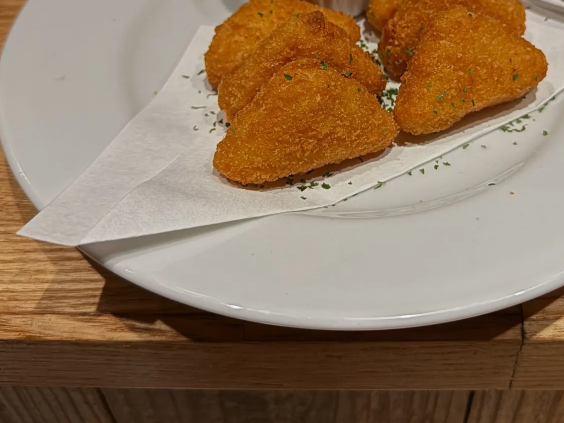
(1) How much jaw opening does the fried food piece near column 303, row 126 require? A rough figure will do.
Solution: 0.06 m
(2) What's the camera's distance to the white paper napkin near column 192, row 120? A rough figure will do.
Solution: 0.36 m
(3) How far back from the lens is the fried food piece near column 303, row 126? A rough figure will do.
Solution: 0.34 m
